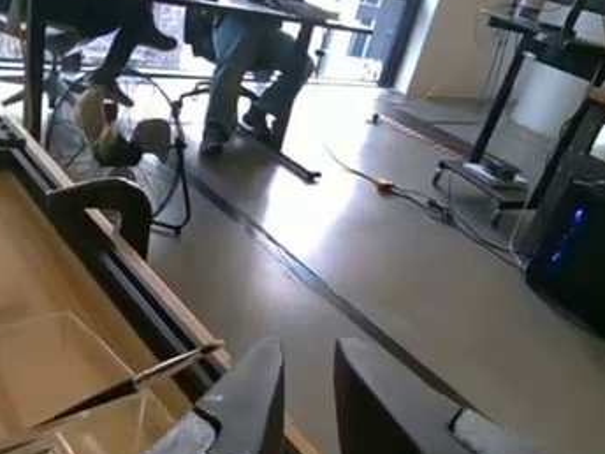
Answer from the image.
- Is the surface at 113,21 nearer to the camera than the container seen at 23,375, or the other way round? Reply in plain English.
- Comparing the container seen at 23,375 with the surface at 113,21, the nearer to the camera is the container seen at 23,375.
- Of the two, the surface at 342,162 and the surface at 50,131, which is closest to the camera? Reply in plain English.
- In the depth comparison of the surface at 342,162 and the surface at 50,131, the closer one is the surface at 50,131.
- Of the surface at 80,356 and the surface at 320,268, is the latter farther from the camera? True or false?
- True.
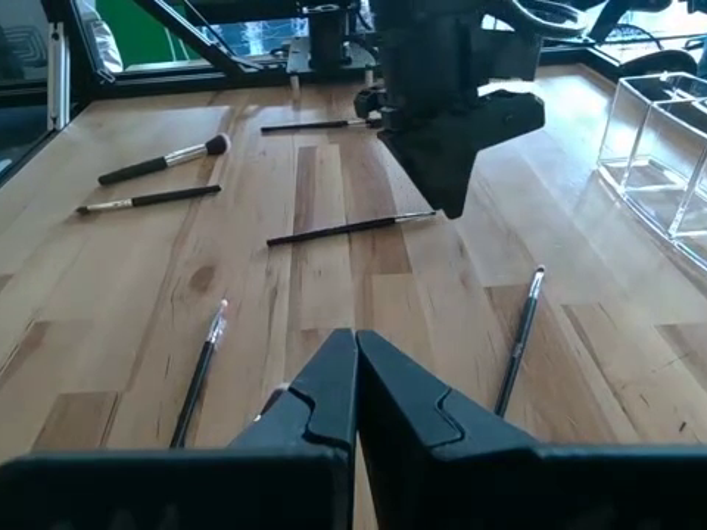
- Is the surface at 451,249 nearer to the camera than the surface at 243,492, or the other way round? Reply in plain English.
- Comparing the surface at 243,492 with the surface at 451,249, the nearer to the camera is the surface at 243,492.
- Of the two, the surface at 388,58 and the surface at 413,437, which is closest to the camera? Reply in plain English.
- In the depth comparison of the surface at 388,58 and the surface at 413,437, the closer one is the surface at 413,437.
- Of the surface at 517,155 and the surface at 575,314, is the latter farther from the camera? True or false?
- False.
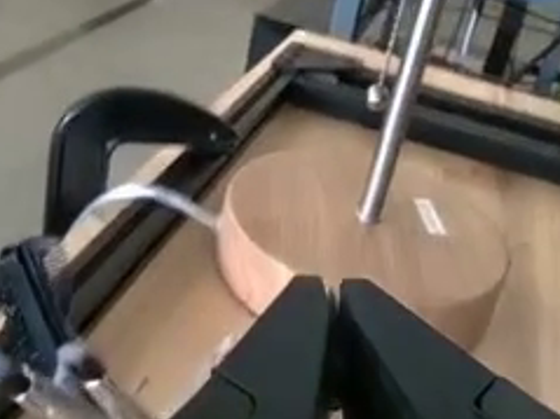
- Is the surface at 127,211 nearer to the camera than the surface at 228,15, or the other way round? Reply in plain English.
- Comparing the surface at 228,15 with the surface at 127,211, the nearer to the camera is the surface at 127,211.
- Of the two, the surface at 254,134 and the surface at 183,176, which is closest to the camera? Reply in plain English.
- In the depth comparison of the surface at 254,134 and the surface at 183,176, the closer one is the surface at 183,176.
- Of the surface at 144,378 and the surface at 331,335, is the latter farther from the camera? True or false?
- False.
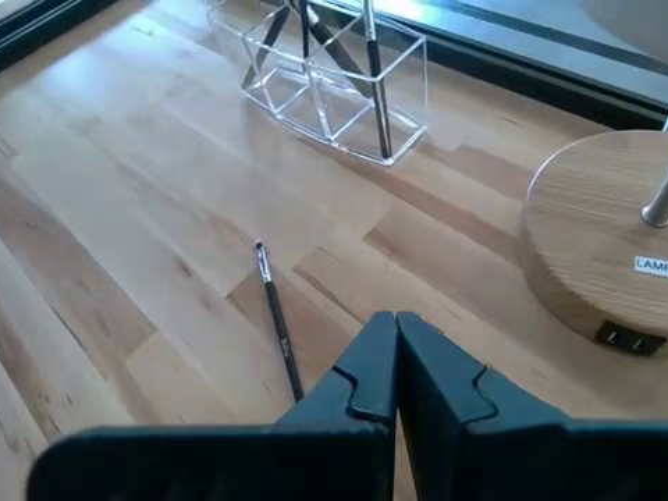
- Is the surface at 517,49 nearer to the camera than the surface at 238,66, or the other way round? Reply in plain English.
- Comparing the surface at 238,66 with the surface at 517,49, the nearer to the camera is the surface at 517,49.
- Of the two, the surface at 667,401 and the holder seen at 336,86, which is closest to the camera? Reply in plain English.
- In the depth comparison of the surface at 667,401 and the holder seen at 336,86, the closer one is the surface at 667,401.
- Of the surface at 220,288 and the surface at 334,77, is the latter farther from the camera? True or false?
- True.
